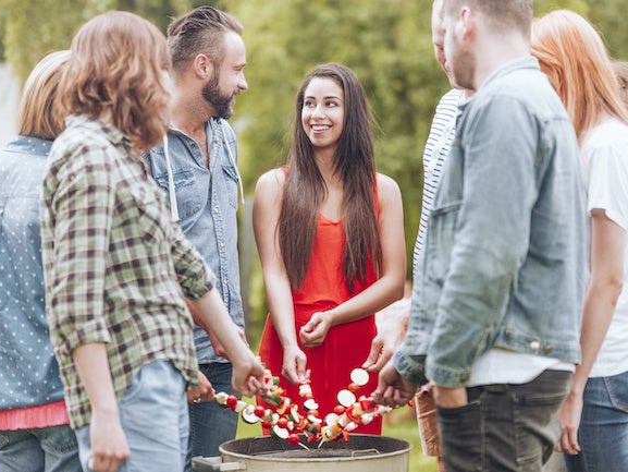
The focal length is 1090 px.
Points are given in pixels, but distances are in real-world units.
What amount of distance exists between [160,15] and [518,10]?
17350mm

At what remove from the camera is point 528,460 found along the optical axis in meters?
2.68

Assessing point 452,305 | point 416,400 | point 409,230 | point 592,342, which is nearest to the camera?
point 452,305

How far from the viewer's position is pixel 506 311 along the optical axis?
265cm

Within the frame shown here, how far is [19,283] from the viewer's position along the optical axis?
3.05m

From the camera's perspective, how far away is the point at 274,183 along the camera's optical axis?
14.6ft

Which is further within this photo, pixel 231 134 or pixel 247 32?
pixel 247 32

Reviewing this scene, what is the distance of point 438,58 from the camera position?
13.0 feet

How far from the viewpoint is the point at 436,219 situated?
277cm

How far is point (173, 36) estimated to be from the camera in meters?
4.31

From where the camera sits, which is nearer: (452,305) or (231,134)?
(452,305)

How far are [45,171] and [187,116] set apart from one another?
1.44 meters

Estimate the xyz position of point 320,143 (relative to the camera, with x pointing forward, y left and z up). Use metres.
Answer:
(4.43, -0.03, 0.38)

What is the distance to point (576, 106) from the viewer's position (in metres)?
3.38

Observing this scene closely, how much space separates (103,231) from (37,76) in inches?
29.6

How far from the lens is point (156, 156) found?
4.04 m

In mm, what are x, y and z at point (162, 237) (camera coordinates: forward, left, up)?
(2864, 397, -3)

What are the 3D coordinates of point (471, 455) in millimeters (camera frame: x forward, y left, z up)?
(2682, -389, -539)

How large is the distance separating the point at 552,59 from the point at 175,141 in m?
1.47

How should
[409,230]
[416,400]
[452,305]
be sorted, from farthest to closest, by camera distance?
[409,230], [416,400], [452,305]

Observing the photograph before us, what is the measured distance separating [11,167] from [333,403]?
1692 millimetres

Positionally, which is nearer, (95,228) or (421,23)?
(95,228)

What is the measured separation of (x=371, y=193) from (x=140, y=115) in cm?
167
